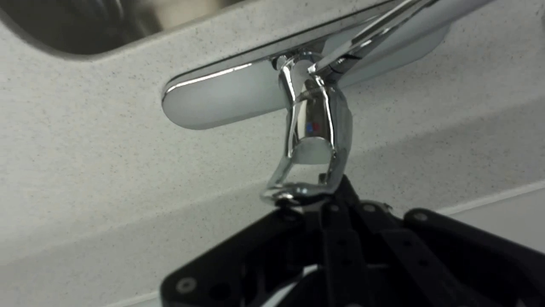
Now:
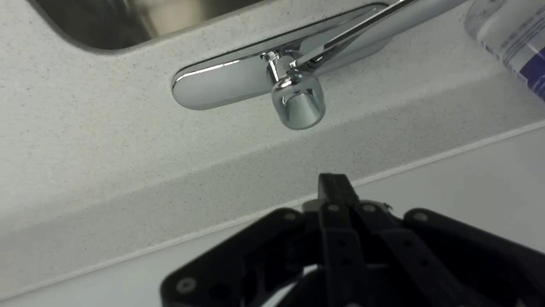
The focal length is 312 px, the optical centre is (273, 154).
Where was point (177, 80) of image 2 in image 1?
[167, 92]
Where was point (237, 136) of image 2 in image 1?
[247, 162]
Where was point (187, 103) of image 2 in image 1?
[182, 121]
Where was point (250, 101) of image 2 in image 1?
[261, 119]
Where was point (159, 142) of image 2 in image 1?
[153, 168]
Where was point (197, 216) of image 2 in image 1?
hidden
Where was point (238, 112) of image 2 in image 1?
[247, 132]
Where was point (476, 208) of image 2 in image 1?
out of view
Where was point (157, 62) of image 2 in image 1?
[142, 70]
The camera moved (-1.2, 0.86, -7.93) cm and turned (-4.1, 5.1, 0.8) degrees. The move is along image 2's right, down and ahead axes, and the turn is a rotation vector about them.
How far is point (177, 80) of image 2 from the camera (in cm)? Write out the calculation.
Same point in image 1: (167, 92)
Lens distortion: small
With the camera's turn undone = (167, 92) rotated by (4.1, -5.1, -0.8) degrees = (132, 67)
Disparity in x = 132 - 177 = -45 px
Pixels from centre = 132 - 273 = -141 px
Depth = (focal length * move right - pixels from centre * move ahead) / disparity = (312 * (-1.2) - (-141) * (-7.93)) / (-45) = (-374.4 - 1118.13) / (-45) = -1492.53 / (-45) = 33.2 cm
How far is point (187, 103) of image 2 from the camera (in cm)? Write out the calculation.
Same point in image 1: (182, 121)
Lens distortion: small
With the camera's turn undone = (182, 121) rotated by (4.1, -5.1, -0.8) degrees = (149, 98)
Disparity in x = 149 - 187 = -38 px
Pixels from centre = 149 - 273 = -124 px
Depth = (focal length * move right - pixels from centre * move ahead) / disparity = (312 * (-1.2) - (-124) * (-7.93)) / (-38) = (-374.4 - 983.32) / (-38) = -1357.72 / (-38) = 35.7 cm
